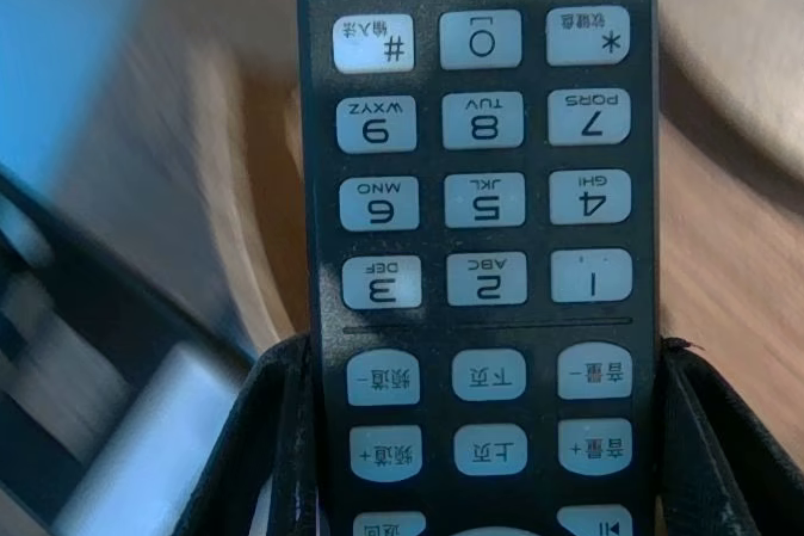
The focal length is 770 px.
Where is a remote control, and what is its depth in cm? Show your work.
Pixel: (521, 531)
Endpoints: (320, 376), (653, 373)
Apparent size = sqrt((653 - 320)^2 + (376 - 373)^2) = 333 px
Real size: about 4.4 cm
Distance = focal length * real size / apparent size = 770 * 4.4 / 333 = 10.2 cm
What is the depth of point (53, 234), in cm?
46.2
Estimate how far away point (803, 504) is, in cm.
8.4
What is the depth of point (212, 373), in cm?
42.3
